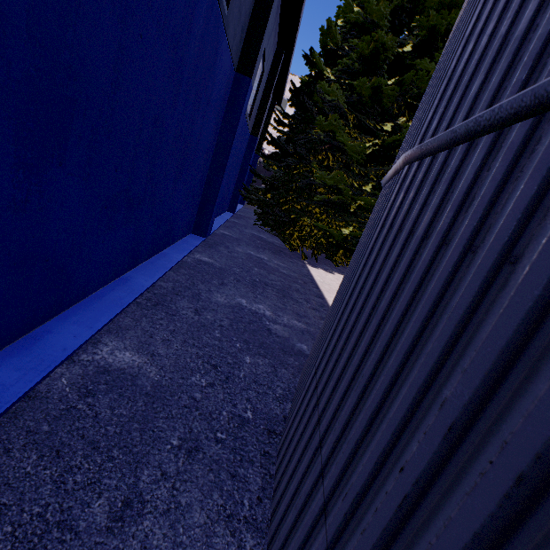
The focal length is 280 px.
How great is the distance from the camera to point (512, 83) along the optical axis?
1099mm

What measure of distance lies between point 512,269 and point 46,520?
2665mm

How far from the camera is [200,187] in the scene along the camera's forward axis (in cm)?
870

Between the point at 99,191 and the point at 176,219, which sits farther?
the point at 176,219

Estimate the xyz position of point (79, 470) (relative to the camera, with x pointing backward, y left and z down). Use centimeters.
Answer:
(-199, 138, 138)

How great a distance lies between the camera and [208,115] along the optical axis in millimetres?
7071

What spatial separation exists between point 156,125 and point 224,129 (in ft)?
16.3

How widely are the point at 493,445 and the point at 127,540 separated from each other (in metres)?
2.16

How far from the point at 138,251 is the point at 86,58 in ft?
10.8

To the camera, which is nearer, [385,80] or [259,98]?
[385,80]

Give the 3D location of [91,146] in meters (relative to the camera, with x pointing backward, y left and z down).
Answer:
(-2.98, 1.93, -1.35)

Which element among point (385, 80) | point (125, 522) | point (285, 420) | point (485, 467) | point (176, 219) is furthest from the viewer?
point (385, 80)

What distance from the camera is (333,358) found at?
6.76 feet

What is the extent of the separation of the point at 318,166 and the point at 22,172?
10820 mm

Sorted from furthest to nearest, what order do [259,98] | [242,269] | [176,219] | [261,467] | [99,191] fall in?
[259,98], [242,269], [176,219], [99,191], [261,467]

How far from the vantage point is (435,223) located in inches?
51.0

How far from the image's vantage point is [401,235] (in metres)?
1.64

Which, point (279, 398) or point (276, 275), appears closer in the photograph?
point (279, 398)

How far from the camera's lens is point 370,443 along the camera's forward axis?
3.76 feet

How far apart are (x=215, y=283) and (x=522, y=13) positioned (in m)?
5.70

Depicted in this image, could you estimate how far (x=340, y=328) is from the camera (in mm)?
2164

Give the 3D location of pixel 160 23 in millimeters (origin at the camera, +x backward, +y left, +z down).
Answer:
(-3517, 1425, -3117)

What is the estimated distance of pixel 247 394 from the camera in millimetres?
3308
